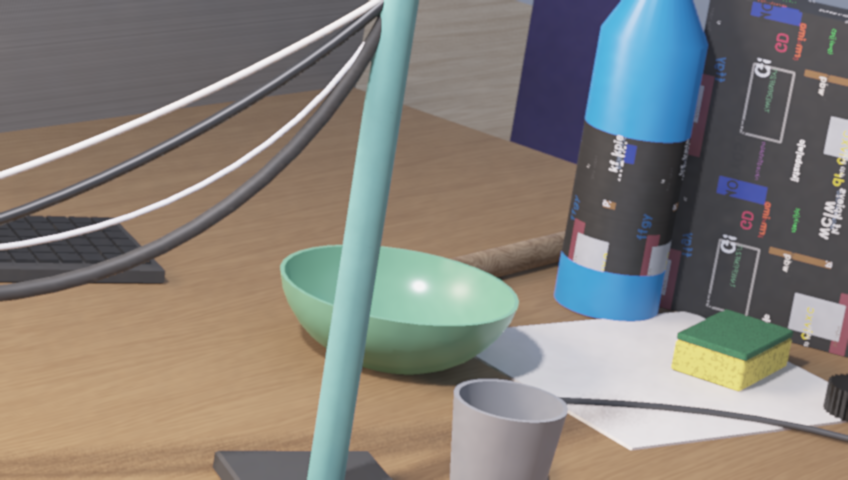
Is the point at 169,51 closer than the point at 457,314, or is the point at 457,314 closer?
the point at 457,314

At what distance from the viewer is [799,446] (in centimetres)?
200.4

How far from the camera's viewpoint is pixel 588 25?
5054 millimetres

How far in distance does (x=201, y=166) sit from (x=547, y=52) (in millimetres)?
2690

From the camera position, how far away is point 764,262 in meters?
2.238

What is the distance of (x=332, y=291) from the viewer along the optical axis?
2.101 m

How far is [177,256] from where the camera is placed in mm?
2213

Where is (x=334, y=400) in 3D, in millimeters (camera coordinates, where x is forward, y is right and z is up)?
(1713, -57, -102)

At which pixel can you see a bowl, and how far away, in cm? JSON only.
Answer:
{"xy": [407, 299], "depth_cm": 212.0}

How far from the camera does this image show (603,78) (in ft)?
7.164

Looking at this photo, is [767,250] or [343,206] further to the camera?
[343,206]

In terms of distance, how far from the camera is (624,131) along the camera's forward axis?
7.144 ft

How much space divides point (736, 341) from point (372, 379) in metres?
0.306

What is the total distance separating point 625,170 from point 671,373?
7.03 inches

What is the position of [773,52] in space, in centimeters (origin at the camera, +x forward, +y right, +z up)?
(219.8, 28.5, 15.3)

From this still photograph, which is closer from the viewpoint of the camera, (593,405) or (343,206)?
(593,405)

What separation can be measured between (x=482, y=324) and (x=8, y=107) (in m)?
0.685

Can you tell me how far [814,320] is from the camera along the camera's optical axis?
2.232 meters
